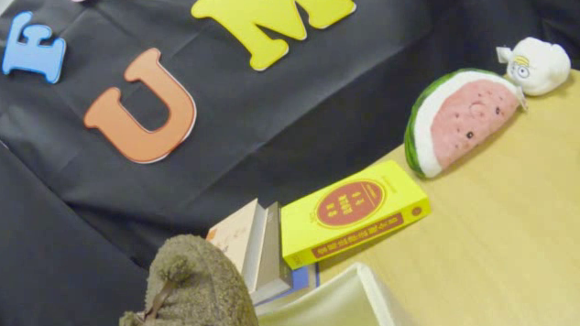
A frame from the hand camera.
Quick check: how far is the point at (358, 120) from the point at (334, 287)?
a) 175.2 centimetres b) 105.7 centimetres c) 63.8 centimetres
c) 63.8 centimetres
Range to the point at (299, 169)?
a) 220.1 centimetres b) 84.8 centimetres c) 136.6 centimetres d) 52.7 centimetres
b) 84.8 centimetres
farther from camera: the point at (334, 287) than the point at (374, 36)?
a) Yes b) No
b) No
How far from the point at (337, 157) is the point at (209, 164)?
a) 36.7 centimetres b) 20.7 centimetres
a) 36.7 centimetres
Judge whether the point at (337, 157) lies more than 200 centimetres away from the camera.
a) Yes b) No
b) No
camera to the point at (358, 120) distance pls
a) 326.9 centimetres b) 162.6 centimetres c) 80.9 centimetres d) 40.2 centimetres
c) 80.9 centimetres
